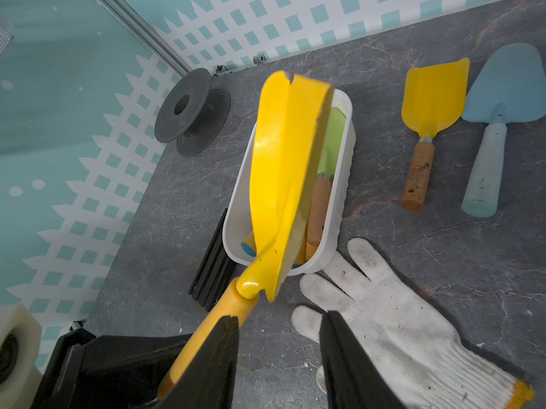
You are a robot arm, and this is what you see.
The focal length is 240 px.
Is it the case that the surface at (304, 92) is closer to the camera than the surface at (77, 70)? True or false?
=> true
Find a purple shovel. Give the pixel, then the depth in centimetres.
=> not in frame
Where in the image can you see a small yellow shovel?
=> (433, 101)
Where in the image do you see the pale blue trowel, and how far from the camera (in centimetres)?
=> (504, 87), 25.4 cm
